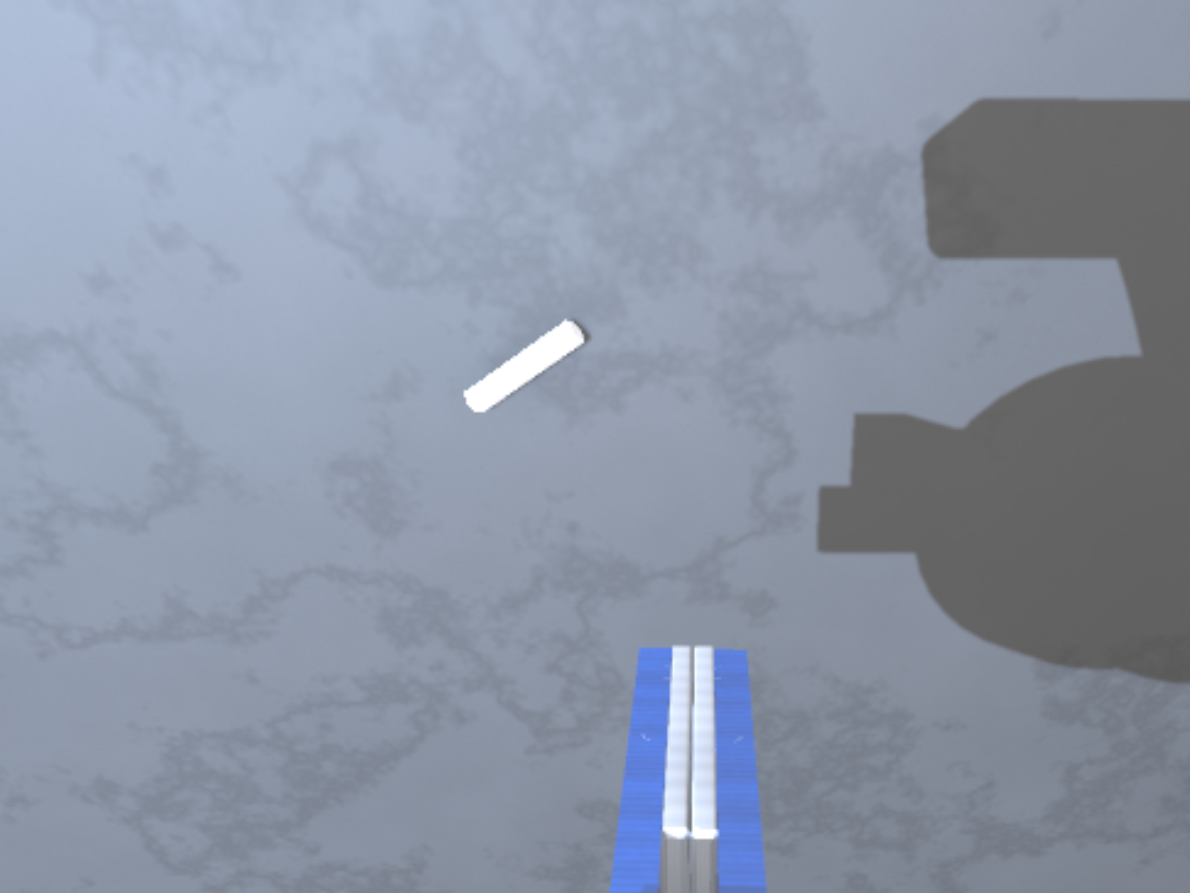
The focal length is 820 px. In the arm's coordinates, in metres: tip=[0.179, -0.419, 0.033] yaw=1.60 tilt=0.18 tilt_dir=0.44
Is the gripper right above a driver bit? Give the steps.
Driver bit: at (523, 366)
Going straight down, the gripper lands at: (662, 329)
Gap right in the image ~ -0.032 m
Gap up in the image ~ -0.006 m
Image right, in the arm's axes = (cos(yaw), sin(yaw)) = (cos(1.60), sin(1.60)) = (-0.029, 1.000)
Image up, in the arm's axes = (-sin(yaw), cos(yaw)) = (-1.000, -0.029)
Move = gap right * image right + gap up * image up = -0.032 * (-0.029, 1.000) + (-0.006) * (-1.000, -0.029) = (0.007, -0.032) m
New position = tip + move = (0.179, -0.419) + (0.007, -0.032) = (0.186, -0.451) m
Distance to move = sqrt(0.007**2 + (-0.032)**2) = 0.033 m
Lined up (within 0.02 m)? 0.033 >= 0.02, so no
